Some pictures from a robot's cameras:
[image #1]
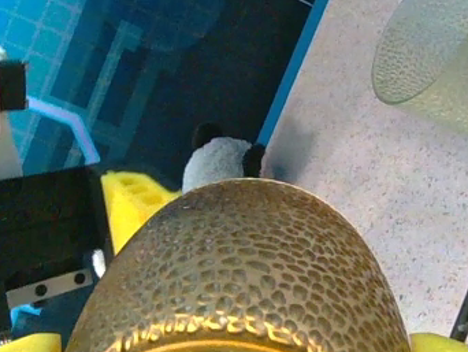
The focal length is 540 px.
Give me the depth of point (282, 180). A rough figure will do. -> 0.66 m
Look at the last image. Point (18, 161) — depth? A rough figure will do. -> 0.25 m
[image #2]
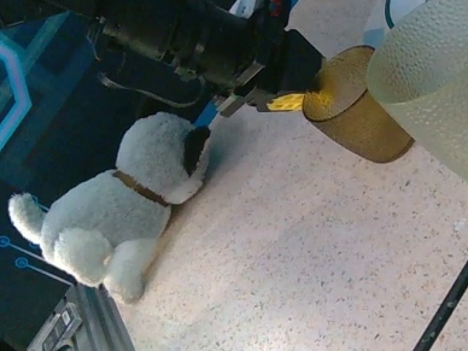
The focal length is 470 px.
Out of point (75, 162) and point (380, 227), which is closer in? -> point (380, 227)
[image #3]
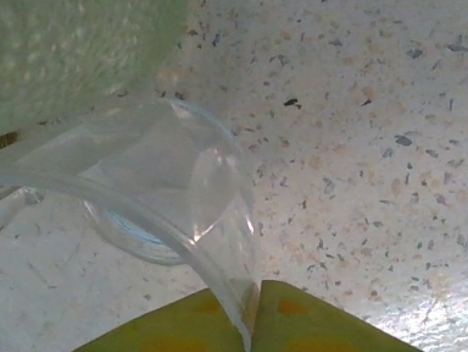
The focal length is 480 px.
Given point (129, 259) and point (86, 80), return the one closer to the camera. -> point (86, 80)
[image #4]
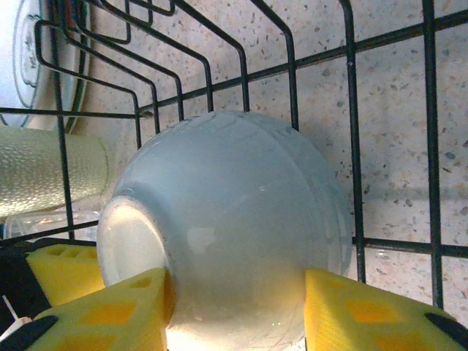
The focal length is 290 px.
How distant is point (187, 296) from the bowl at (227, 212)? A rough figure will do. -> 0.03 m
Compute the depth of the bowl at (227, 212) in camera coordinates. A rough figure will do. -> 0.09 m
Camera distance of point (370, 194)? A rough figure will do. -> 0.13 m
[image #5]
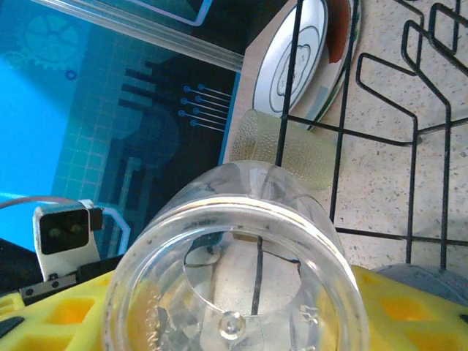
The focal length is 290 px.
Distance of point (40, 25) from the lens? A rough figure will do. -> 0.71 m
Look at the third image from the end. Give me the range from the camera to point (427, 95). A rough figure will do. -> 0.14 m
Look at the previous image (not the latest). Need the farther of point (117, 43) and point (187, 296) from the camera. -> point (117, 43)
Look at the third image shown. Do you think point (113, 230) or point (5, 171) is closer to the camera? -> point (5, 171)
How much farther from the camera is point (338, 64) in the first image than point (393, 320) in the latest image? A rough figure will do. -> 0.56 m
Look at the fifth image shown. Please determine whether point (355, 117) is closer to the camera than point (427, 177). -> no
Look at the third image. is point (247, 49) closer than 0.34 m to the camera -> yes
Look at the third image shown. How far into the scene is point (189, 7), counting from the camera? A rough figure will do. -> 0.15 m
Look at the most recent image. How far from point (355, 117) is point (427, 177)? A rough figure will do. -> 0.12 m
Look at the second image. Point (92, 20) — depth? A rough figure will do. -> 0.35 m
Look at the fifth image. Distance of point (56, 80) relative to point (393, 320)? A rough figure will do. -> 0.87 m
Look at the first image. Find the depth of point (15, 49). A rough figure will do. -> 0.71 m
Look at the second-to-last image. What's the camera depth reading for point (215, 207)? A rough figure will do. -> 0.09 m
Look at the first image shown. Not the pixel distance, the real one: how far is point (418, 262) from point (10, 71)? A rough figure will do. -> 0.30 m
